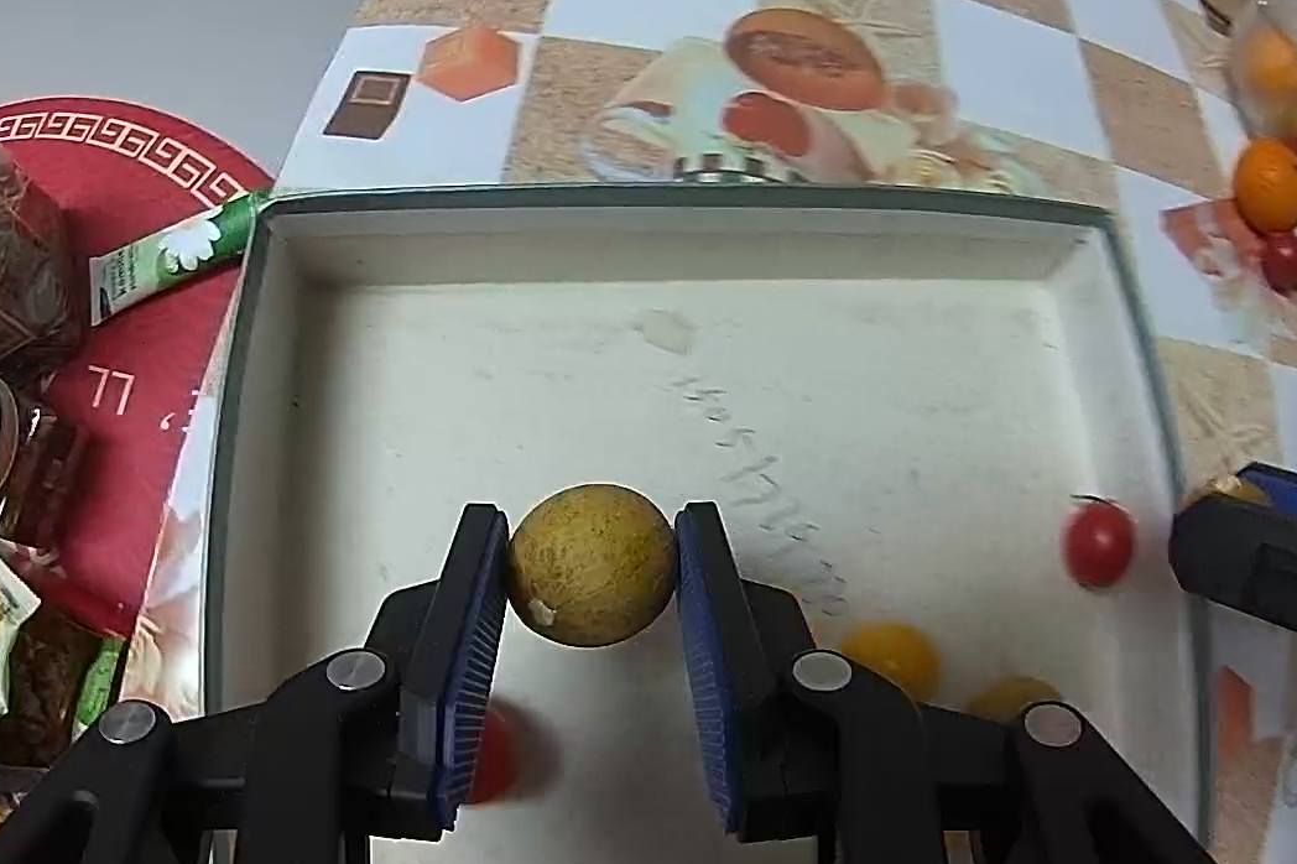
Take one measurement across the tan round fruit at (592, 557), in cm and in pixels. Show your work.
Real span ≈ 2.5 cm
Endpoints: (592, 483), (592, 648)
Span in pixels = 648 - 483 = 165 px
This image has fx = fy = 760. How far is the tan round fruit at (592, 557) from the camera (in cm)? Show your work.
Depth = focal length × real span / span in pixels = 760 × 2.5 / 165 = 11.5 cm
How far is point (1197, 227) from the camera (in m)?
0.208
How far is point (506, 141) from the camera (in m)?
0.204
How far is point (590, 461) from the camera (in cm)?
16.6
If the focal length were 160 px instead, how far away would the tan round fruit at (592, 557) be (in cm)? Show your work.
Depth = focal length × real span / span in pixels = 160 × 2.5 / 165 = 2.4 cm
